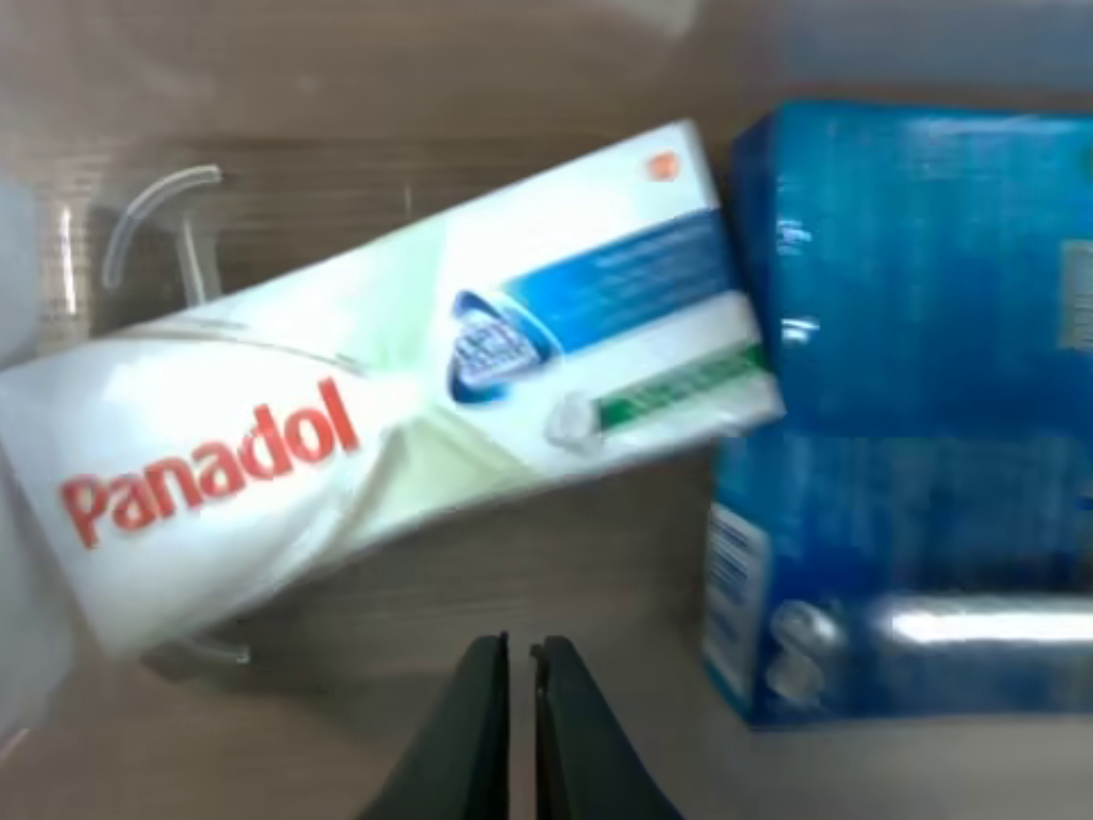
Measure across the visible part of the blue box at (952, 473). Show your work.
Real span: about 10.8 cm
Opposite edges: (937, 714), (977, 112)
Span in pixels = sqrt((977 - 937)^2 + (714 - 112)^2) = 603 px
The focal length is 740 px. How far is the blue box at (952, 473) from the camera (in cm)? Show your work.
Distance = focal length * real span / span in pixels = 740 * 10.8 / 603 = 13.3 cm
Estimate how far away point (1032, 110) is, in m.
0.164
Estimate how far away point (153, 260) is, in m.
0.148
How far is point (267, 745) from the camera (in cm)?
16.4
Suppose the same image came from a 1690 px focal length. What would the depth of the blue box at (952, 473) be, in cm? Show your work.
Distance = focal length * real span / span in pixels = 1690 * 10.8 / 603 = 30.3 cm
